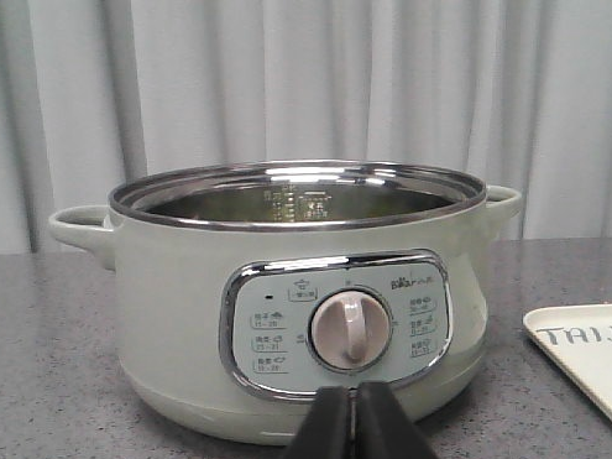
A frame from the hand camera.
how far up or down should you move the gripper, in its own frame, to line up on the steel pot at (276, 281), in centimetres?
down: 3.9

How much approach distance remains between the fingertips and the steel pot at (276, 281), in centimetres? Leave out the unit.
16.7

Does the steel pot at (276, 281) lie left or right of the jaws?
left

